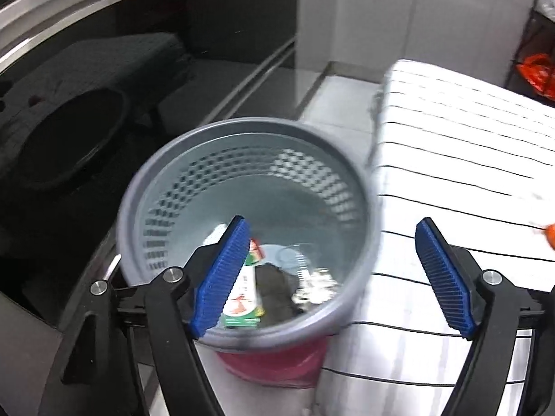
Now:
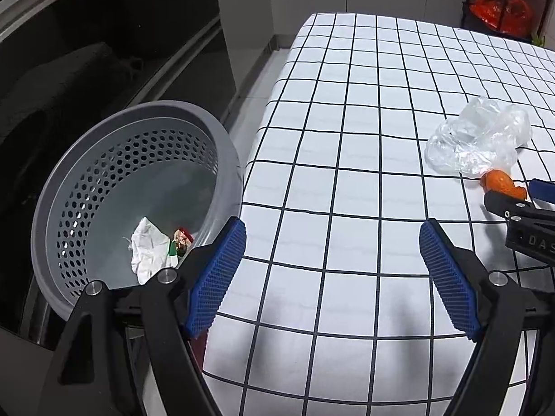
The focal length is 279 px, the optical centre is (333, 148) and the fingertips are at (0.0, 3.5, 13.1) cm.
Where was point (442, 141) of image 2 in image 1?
[520, 198]
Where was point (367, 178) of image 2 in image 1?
[468, 219]
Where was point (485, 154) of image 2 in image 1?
[550, 210]
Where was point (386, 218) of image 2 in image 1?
[483, 251]
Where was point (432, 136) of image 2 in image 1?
[513, 192]
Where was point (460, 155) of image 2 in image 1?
[532, 209]
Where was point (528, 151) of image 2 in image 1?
out of view
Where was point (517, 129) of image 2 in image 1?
out of view
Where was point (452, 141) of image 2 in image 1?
[527, 198]
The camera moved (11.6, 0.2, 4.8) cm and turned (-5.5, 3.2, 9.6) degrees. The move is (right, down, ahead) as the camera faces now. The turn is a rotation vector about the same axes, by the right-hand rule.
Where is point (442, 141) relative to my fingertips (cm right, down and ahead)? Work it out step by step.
Match in image 1: (520, 198)
Lens distortion: too large to triangulate
Estimated depth ≈ 25.2 cm
Right of the camera ≈ 10.4 cm
Down from the camera ≈ -0.7 cm
Offset = (right, down, depth) − fingertips = (10.4, -0.7, 25.2) − (0.0, 3.5, 13.1) = (10.4, -4.2, 12.1) cm
Between the fingers? no
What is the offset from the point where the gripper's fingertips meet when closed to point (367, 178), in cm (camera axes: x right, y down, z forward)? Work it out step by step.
Match in image 1: (468, 219)
Lens distortion: too large to triangulate
Estimated depth ≈ 24.1 cm
Right of the camera = (x − centre x) × depth ÷ focal length = (367 − 333) × 24.1 ÷ 279 = 2.9 cm
Down from the camera = (y − centre y) × depth ÷ focal length = (178 − 148) × 24.1 ÷ 279 = 2.6 cm
Offset = (right, down, depth) − fingertips = (2.9, 2.6, 24.1) − (0.0, 3.5, 13.1) = (2.9, -0.9, 11.0) cm
Between the fingers? no
